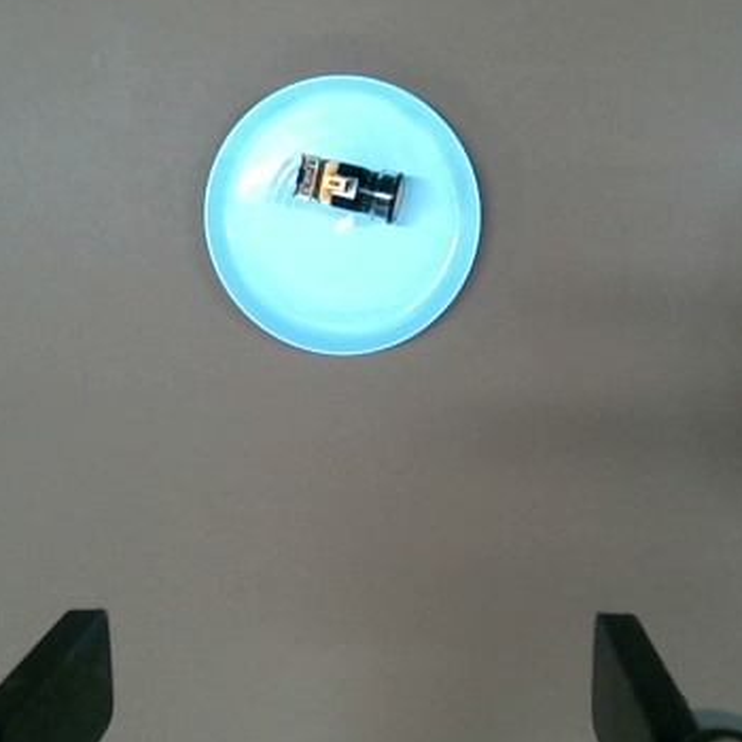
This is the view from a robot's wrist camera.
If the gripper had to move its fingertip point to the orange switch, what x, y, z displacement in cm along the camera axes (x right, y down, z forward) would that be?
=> [-2.6, -16.5, 36.4]
